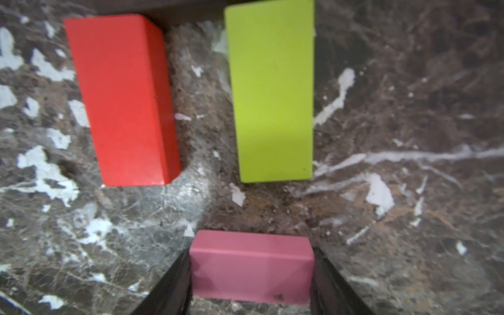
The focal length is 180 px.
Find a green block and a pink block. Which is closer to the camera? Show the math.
Green block: at (270, 29), depth ≈ 6.0 cm
Pink block: at (252, 267), depth ≈ 8.4 cm
Comparison: 6.0 < 8.4
Closer to the camera: green block
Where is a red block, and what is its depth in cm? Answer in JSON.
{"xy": [118, 44], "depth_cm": 6.4}
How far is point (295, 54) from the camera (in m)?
0.061
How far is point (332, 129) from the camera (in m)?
0.082
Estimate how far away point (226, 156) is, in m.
0.087
